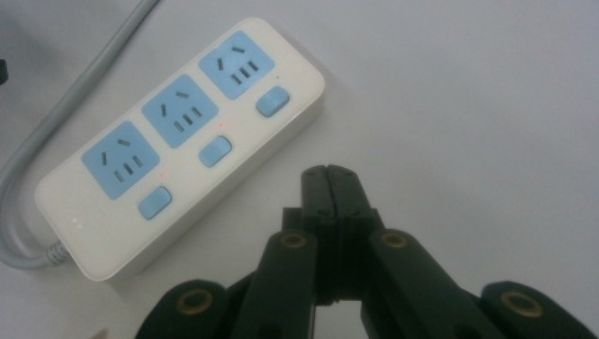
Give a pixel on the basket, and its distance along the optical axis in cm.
No basket in view, so I can't say.
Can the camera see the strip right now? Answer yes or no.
yes
